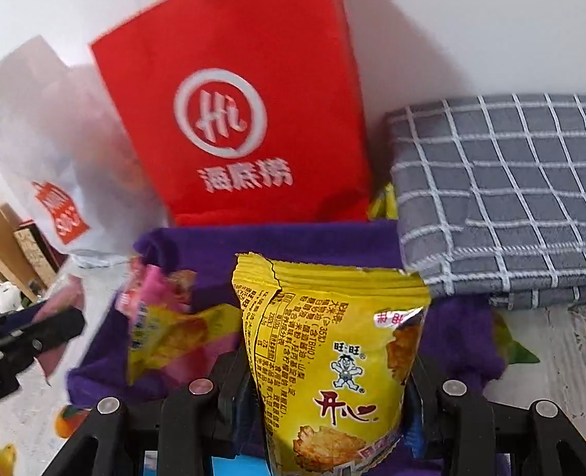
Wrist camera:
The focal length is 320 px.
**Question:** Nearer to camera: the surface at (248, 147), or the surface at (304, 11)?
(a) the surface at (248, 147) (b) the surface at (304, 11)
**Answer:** b

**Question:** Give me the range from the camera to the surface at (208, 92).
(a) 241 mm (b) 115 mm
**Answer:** a

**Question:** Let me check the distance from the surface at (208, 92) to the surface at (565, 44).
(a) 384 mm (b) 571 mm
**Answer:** a

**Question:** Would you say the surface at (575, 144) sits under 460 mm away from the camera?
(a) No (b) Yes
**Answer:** b

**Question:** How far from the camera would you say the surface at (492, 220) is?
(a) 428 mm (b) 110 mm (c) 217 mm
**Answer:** c

